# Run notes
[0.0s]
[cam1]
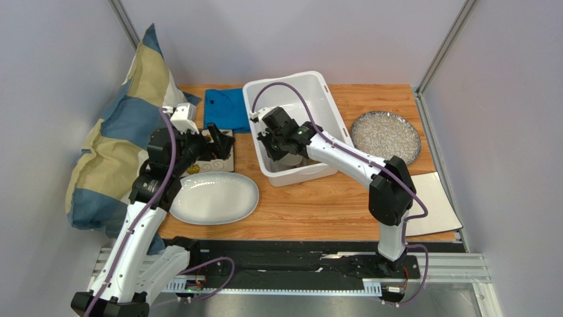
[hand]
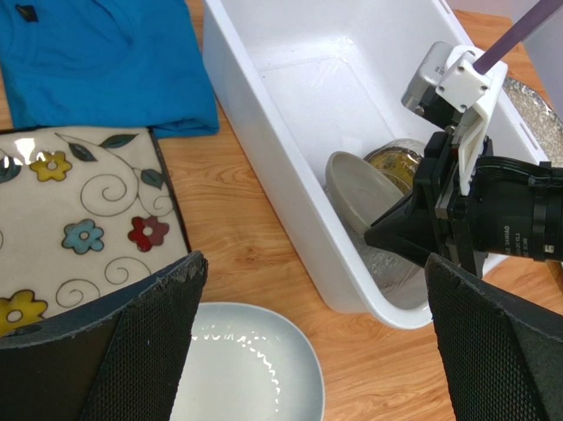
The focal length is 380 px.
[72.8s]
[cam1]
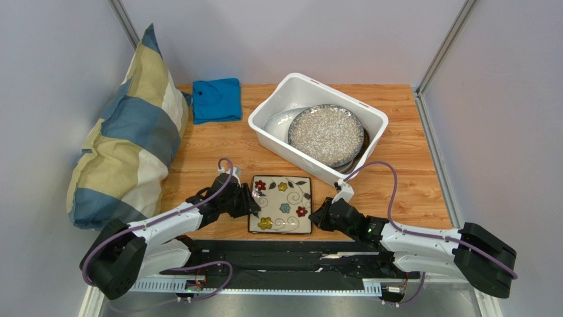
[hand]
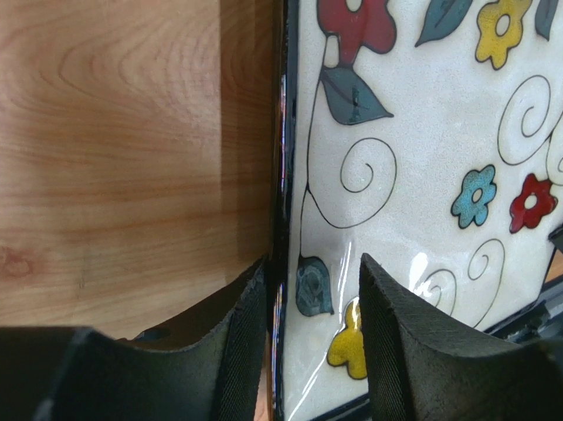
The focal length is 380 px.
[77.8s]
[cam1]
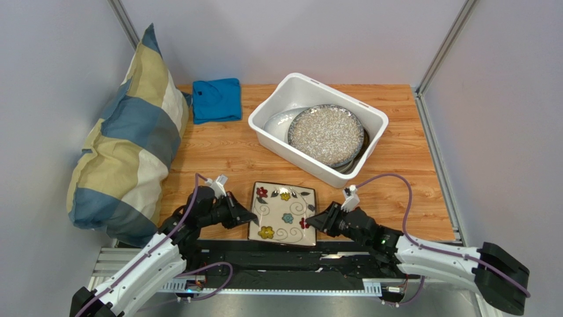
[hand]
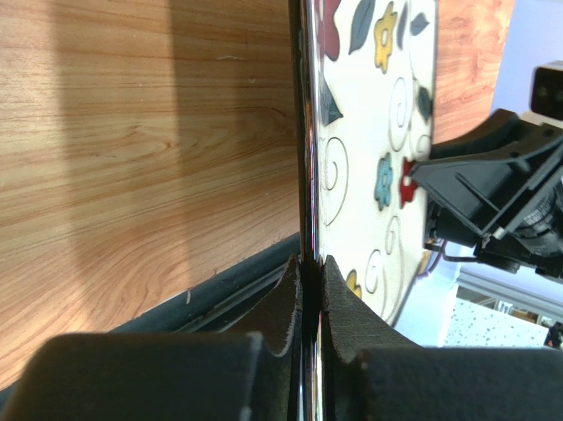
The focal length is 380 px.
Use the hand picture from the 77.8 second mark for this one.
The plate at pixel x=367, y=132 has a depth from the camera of 8.1 inches.
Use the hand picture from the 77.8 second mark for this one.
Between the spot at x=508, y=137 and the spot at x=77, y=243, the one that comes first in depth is the spot at x=77, y=243.
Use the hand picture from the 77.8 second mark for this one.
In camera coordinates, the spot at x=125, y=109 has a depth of 6.2 inches.
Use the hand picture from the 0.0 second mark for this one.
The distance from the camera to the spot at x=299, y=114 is 20.8 inches.
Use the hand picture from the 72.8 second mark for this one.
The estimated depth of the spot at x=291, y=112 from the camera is 4.9 inches.
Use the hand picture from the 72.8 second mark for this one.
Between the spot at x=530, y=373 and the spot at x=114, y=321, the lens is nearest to the spot at x=530, y=373.
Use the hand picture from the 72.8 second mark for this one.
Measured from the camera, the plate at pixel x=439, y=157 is 6.4 inches away.
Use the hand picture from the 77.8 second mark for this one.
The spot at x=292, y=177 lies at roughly 10.1 inches from the camera.
